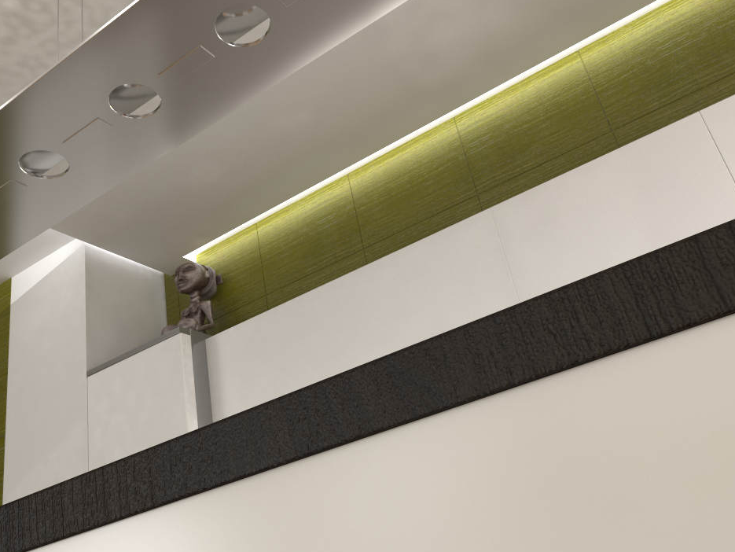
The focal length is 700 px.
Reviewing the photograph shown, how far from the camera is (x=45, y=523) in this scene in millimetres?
668

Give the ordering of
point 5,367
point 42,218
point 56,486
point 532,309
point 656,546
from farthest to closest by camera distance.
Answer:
1. point 5,367
2. point 42,218
3. point 56,486
4. point 532,309
5. point 656,546

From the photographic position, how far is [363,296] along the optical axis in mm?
2390

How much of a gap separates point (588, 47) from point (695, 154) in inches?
33.0

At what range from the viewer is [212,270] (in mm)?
3202

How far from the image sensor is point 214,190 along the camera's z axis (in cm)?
290

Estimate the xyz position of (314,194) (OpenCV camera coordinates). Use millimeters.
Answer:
(-235, -362, 3109)

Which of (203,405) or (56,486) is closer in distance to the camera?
(56,486)

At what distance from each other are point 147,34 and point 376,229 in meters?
1.67

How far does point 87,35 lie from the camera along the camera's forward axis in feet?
6.84

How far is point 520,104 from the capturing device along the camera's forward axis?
2683mm

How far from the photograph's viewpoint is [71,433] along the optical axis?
2.78 m

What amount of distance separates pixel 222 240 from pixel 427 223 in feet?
3.62

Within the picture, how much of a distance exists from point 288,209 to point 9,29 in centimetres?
140

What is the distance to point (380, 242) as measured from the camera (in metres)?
2.84

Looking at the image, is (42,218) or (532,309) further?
(42,218)

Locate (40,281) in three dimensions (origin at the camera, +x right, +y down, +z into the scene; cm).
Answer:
(-152, 2, 322)

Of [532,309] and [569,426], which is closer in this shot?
[569,426]

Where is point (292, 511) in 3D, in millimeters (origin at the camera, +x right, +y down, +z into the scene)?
(-58, 180, 530)

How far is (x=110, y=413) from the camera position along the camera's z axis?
8.86 feet

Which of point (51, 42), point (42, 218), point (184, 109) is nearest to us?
point (184, 109)

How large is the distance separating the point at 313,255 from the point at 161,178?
700 millimetres

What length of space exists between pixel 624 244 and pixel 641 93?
75cm
